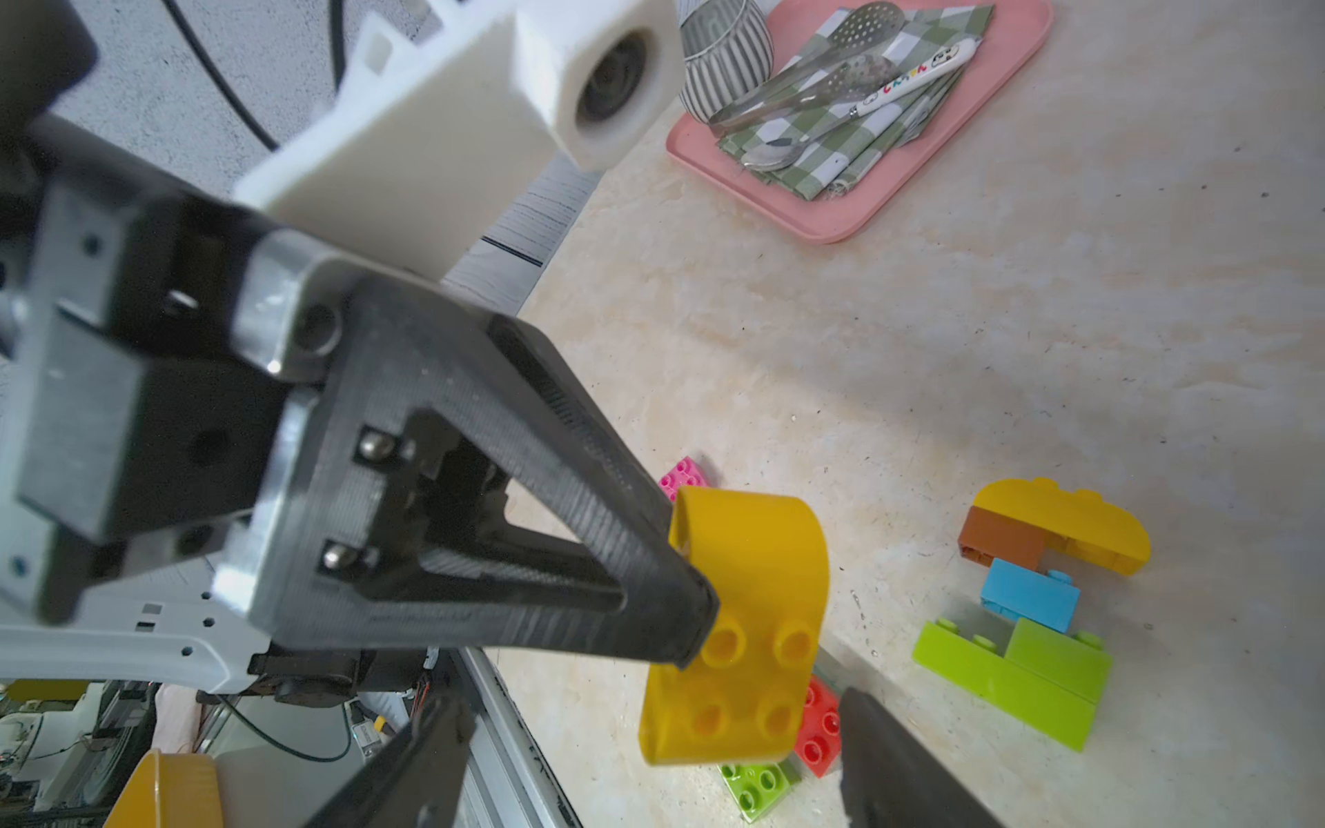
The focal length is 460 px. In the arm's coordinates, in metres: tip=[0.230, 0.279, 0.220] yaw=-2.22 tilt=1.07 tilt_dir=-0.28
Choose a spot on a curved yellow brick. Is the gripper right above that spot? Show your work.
Curved yellow brick: pixel (1106, 539)
Spot straight below the gripper: (662, 705)
Error right in the image ≈ 0.112 m
Error up in the image ≈ 0.060 m
Image right, in the arm's axes = (cos(yaw), sin(yaw)) = (cos(-2.22), sin(-2.22)) = (-0.605, -0.797)
Image up, in the arm's axes = (-sin(yaw), cos(yaw)) = (0.797, -0.605)
Move = error right × image right + error up × image up = 0.112 × (-0.605, -0.797) + 0.060 × (0.797, -0.605) = (-0.020, -0.126) m
Target = tip + move = (0.230, 0.279) + (-0.020, -0.126) = (0.210, 0.153) m
Length of the move = √((-0.020)² + (-0.126)²) = 0.128 m
Lined up (within 0.02 m)? 0.128 ≥ 0.02, so no
